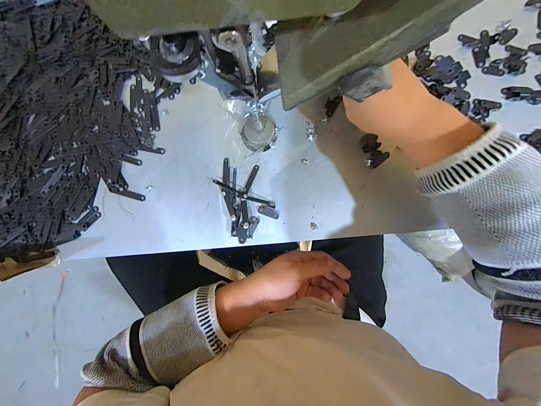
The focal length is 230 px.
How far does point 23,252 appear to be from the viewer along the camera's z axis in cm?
32.2

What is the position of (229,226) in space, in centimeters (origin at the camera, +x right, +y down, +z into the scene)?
(-5.6, 3.2, 31.6)

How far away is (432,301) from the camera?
102.8cm

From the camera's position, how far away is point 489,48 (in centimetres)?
31.3

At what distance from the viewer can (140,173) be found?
0.323 m

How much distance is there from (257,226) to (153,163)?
171 mm

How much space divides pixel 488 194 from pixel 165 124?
1.208ft

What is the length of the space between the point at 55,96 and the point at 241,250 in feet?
1.518

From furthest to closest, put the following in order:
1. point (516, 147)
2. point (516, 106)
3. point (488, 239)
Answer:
point (516, 106) → point (488, 239) → point (516, 147)

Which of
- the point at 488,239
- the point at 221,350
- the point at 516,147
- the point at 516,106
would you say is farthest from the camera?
the point at 516,106

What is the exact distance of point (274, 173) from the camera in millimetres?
315

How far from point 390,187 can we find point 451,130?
11.0 centimetres

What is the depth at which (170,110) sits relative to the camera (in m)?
0.326

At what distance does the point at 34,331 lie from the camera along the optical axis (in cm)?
124.4

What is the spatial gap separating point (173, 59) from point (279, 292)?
0.263 meters

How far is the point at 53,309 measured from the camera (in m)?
1.143

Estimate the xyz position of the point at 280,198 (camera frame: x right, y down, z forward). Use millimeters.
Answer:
(13, -6, 315)

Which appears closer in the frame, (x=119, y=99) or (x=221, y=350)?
(x=221, y=350)

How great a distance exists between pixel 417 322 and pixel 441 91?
111.9cm

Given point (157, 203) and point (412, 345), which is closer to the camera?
point (157, 203)

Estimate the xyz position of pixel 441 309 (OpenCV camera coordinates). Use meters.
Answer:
(0.735, 0.457, 0.996)

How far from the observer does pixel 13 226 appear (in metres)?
0.324

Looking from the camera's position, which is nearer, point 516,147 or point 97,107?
point 516,147
